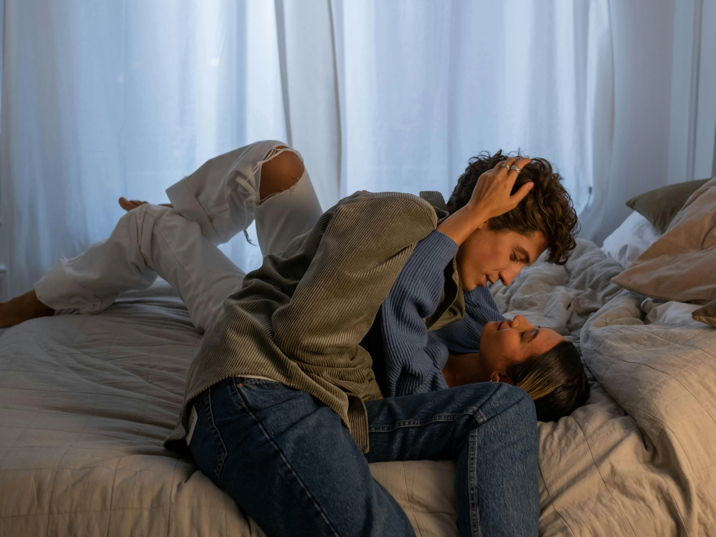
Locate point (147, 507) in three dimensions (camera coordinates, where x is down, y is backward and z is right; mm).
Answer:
(349, -924, -306)

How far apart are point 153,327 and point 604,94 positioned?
6.99 ft

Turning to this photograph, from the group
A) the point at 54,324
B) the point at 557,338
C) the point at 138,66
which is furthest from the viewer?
the point at 138,66

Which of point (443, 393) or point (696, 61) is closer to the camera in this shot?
point (443, 393)

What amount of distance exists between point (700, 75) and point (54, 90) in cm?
251

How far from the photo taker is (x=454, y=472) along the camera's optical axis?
1041 mm

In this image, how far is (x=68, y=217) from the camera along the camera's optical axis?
2.45 m

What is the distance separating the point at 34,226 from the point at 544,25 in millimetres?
2216

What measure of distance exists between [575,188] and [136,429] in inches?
90.3

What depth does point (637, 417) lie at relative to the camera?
110 cm

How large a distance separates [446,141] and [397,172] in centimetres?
26

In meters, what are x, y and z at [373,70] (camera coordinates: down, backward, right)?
(-0.82, -2.65, 0.07)

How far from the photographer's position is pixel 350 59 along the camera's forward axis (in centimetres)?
265

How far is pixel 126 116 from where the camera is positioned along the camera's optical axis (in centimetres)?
249

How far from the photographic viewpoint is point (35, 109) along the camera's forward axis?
2.36 m

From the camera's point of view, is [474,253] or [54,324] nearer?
[474,253]

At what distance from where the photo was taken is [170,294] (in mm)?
2059

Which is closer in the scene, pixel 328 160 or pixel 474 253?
pixel 474 253

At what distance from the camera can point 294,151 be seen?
5.97ft

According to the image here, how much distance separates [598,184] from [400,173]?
88 cm

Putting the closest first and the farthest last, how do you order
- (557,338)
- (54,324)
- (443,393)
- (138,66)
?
(443,393) → (557,338) → (54,324) → (138,66)

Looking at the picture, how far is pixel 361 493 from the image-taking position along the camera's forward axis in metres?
0.89

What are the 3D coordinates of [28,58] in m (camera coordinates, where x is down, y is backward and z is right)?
(-0.78, -2.34, -1.22)
